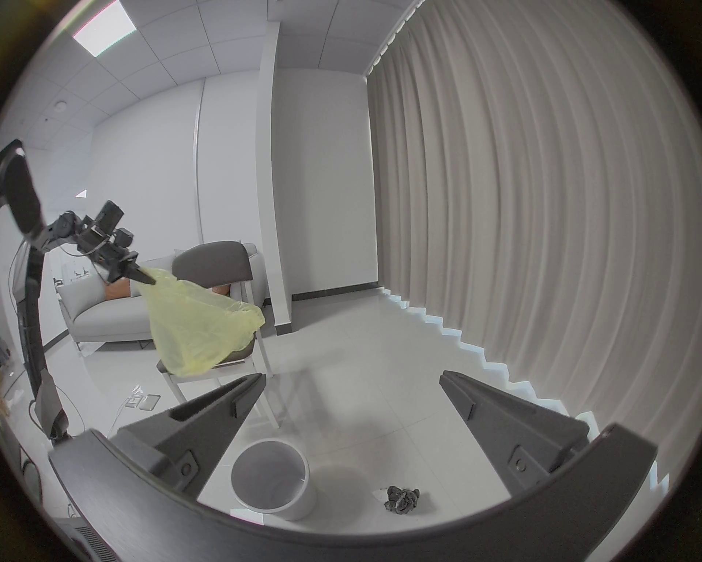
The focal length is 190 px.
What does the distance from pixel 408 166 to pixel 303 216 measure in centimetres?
119.7

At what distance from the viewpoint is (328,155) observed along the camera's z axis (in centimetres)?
192.2

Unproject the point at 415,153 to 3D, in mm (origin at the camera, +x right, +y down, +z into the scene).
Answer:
(535, -1069, 1348)

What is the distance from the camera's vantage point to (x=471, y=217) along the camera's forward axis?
103.1 cm

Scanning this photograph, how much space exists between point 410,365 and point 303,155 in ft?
7.37

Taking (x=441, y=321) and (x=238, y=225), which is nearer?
(x=441, y=321)

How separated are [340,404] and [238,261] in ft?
2.76

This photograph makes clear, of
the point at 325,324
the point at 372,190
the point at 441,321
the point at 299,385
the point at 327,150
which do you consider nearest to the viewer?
the point at 299,385

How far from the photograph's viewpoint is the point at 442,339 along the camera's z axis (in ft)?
4.16

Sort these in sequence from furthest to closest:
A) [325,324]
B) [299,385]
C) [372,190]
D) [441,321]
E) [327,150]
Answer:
[372,190] > [327,150] > [325,324] > [441,321] > [299,385]

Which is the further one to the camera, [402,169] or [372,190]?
[372,190]

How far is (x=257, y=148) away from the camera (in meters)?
1.12

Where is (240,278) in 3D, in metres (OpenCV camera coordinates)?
(-0.520, -0.013, 0.817)

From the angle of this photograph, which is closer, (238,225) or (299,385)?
(299,385)

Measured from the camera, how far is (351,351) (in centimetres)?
124.8

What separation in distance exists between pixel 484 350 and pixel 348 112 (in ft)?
9.12

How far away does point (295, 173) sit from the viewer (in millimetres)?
1874

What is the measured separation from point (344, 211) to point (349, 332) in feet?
4.51

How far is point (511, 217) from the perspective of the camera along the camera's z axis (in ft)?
2.40

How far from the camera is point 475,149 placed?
81.5cm

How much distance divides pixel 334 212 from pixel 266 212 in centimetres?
98.6

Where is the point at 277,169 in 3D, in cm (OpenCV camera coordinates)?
(-78.6, -120.7, 177.9)

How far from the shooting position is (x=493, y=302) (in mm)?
947
